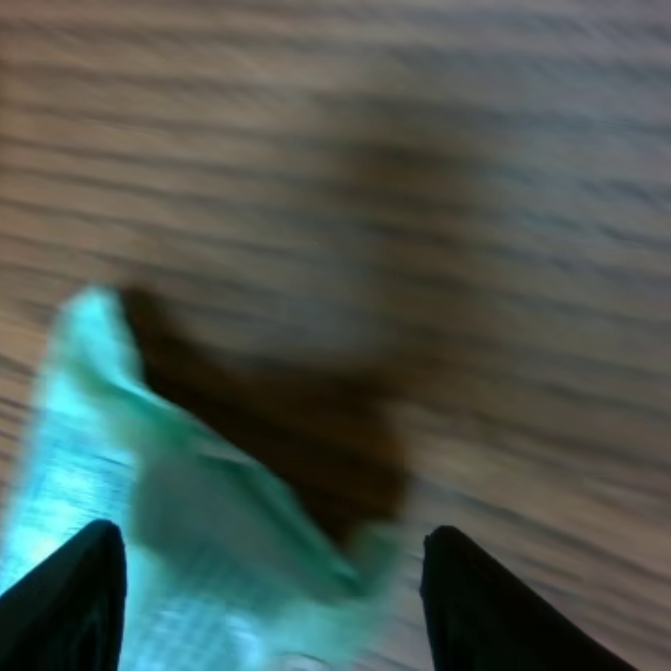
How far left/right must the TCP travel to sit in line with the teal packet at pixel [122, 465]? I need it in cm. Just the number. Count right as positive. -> -2.9
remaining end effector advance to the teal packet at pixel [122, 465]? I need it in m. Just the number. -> 0.020
